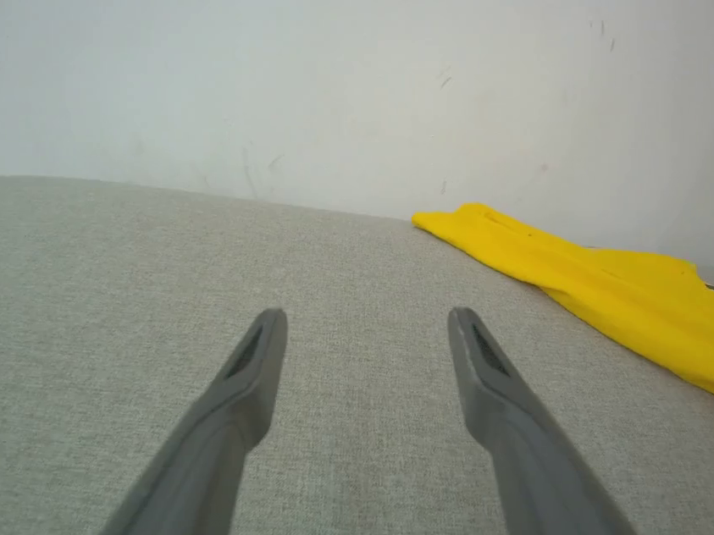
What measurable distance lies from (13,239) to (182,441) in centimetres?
33.7

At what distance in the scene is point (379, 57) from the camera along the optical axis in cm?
48.0

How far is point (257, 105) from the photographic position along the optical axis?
20.55 inches

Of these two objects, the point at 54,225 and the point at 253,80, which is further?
the point at 253,80

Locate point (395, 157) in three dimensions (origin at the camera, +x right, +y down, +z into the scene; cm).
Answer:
(4.9, -14.3, 54.6)

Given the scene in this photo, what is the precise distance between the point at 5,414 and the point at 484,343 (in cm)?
21.7

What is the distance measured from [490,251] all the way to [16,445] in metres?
0.321

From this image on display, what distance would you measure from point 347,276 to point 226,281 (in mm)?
83

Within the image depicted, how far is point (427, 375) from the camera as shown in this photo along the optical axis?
231mm

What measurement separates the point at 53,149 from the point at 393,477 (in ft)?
2.045

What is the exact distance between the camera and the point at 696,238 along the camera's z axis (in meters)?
0.580

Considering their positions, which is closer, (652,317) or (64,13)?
(652,317)

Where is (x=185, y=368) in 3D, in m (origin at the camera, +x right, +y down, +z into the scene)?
(-0.088, 0.052, 0.220)

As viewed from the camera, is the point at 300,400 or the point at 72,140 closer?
the point at 300,400

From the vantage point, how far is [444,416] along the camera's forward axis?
210mm

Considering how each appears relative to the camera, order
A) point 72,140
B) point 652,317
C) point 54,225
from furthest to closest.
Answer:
point 72,140, point 54,225, point 652,317

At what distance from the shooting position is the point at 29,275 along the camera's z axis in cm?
27.7

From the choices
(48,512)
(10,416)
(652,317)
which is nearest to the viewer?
(48,512)

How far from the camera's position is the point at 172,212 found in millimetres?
379

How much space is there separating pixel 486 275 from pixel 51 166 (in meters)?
0.596

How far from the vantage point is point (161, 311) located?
0.257 metres

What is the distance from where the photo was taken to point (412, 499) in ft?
0.579

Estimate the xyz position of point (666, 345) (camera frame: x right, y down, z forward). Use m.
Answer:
(0.194, 0.050, 0.251)
